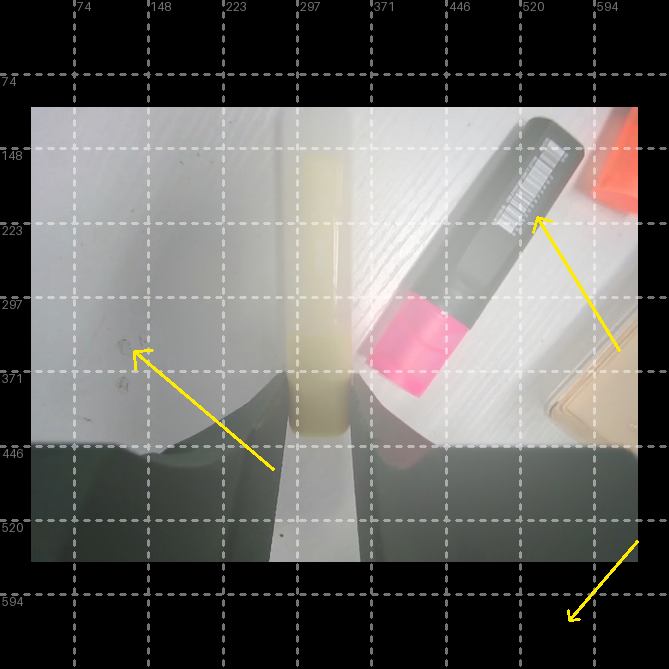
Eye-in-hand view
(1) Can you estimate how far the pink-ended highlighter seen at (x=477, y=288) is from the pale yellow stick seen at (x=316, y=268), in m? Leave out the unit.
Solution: 0.057
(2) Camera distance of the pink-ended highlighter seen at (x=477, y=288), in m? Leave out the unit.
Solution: 0.131
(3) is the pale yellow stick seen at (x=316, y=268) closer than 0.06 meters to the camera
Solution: no
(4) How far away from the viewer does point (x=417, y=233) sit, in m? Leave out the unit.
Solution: 0.138
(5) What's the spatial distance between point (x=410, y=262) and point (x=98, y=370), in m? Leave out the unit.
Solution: 0.127
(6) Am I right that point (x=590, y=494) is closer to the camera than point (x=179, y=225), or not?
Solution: yes
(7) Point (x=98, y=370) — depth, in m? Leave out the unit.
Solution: 0.143
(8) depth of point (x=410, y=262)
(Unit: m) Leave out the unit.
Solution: 0.140
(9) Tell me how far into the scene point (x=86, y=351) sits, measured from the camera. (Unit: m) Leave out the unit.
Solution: 0.141
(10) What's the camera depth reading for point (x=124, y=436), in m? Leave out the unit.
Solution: 0.150
